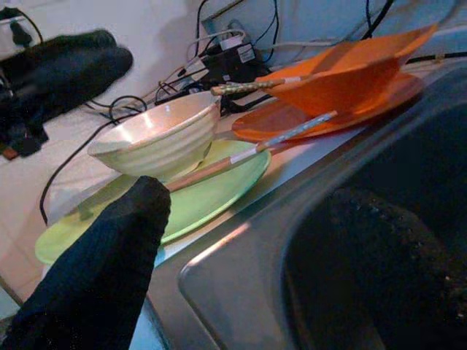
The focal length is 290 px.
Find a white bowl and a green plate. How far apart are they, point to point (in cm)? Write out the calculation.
White bowl: pixel (163, 142), depth: about 26.6 cm
Green plate: pixel (197, 203), depth: about 25.3 cm
Gap in the image plane: about 6.4 cm
Depth gap = 26.6 - 25.3 = 1.3 cm
Distance = sqrt(gap in the image plane^2 + depth gap^2) = sqrt(6.4^2 + 1.3^2) = 6.5 cm
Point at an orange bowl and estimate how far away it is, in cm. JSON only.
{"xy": [344, 78], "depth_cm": 27.4}
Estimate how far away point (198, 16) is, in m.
0.780
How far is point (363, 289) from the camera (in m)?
0.082
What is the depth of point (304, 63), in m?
0.425
